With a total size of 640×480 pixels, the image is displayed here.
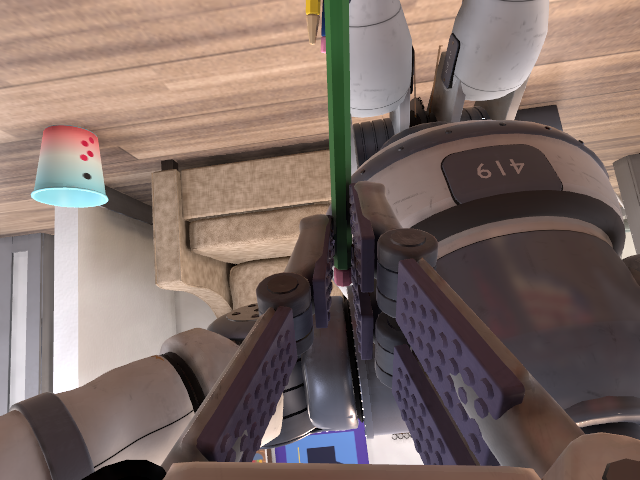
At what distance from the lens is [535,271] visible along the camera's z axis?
25.4 cm

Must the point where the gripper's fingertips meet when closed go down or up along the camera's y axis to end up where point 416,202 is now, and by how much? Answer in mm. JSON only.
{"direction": "up", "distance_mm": 39}

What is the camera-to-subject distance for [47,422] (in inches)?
6.71

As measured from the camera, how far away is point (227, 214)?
5.449 feet

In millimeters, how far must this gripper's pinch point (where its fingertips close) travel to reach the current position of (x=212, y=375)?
142

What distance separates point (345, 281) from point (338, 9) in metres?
0.098

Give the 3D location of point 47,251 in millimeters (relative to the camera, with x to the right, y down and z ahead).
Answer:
(-2145, 91, 2759)

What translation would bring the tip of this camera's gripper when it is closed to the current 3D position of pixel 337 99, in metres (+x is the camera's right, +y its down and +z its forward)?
(-0.002, -0.054, -0.008)

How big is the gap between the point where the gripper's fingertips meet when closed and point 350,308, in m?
0.139

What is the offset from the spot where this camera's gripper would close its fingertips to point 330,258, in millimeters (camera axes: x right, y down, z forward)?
(-5, 2, -4)

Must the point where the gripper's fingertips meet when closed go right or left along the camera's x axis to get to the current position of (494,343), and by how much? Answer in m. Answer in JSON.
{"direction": "right", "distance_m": 0.019}

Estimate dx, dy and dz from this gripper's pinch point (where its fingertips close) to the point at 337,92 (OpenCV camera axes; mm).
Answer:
(-2, -56, -9)

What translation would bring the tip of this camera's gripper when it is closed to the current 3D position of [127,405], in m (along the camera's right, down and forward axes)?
(-0.114, 0.086, 0.063)

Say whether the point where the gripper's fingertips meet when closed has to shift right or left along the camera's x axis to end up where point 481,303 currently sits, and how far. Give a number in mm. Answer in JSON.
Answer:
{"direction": "right", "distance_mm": 108}

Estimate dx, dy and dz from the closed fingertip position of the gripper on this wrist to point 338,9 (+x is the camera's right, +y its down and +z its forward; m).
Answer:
(-0.002, -0.079, -0.018)

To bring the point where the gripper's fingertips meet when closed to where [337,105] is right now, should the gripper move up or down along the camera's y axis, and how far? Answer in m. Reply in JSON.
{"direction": "up", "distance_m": 0.052}

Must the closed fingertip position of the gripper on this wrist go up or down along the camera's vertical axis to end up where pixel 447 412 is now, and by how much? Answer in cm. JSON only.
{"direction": "down", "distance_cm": 3.1}

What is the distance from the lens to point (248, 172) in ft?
5.465
